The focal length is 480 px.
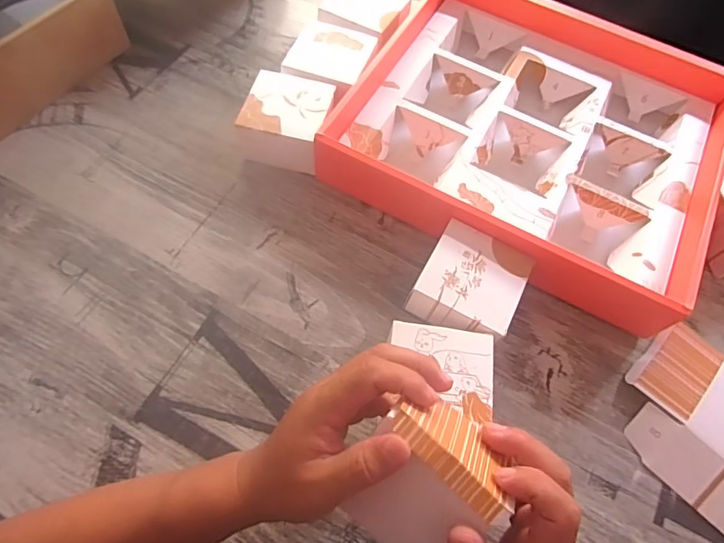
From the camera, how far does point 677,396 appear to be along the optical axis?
1.403 feet

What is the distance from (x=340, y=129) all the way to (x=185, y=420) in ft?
1.058

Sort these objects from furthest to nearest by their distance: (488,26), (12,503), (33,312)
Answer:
(488,26), (33,312), (12,503)

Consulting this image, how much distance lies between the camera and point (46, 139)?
525 mm

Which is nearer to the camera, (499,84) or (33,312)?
(33,312)

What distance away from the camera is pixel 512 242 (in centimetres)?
44.2

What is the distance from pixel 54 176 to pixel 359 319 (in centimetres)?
35.2

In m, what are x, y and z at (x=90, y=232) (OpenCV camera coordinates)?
(-0.272, -0.039, 0.481)

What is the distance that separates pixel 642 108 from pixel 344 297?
1.422ft

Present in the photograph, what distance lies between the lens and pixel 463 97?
58.2 cm

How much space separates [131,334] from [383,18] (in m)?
0.447

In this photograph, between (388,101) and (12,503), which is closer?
(12,503)

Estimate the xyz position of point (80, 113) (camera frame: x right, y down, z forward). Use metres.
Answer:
(-0.320, -0.180, 0.546)

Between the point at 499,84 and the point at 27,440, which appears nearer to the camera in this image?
the point at 27,440

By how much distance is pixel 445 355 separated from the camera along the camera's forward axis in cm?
39.4

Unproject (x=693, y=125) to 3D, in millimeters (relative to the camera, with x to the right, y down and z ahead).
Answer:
(377, -166, 546)

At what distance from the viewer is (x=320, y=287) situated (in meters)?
0.470

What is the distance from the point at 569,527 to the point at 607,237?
331mm

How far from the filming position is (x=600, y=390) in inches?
17.38

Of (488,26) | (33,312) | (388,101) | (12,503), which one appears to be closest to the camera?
(12,503)

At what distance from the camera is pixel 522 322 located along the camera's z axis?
0.466 metres

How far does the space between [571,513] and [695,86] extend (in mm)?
534

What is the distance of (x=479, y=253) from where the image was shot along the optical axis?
1.431ft
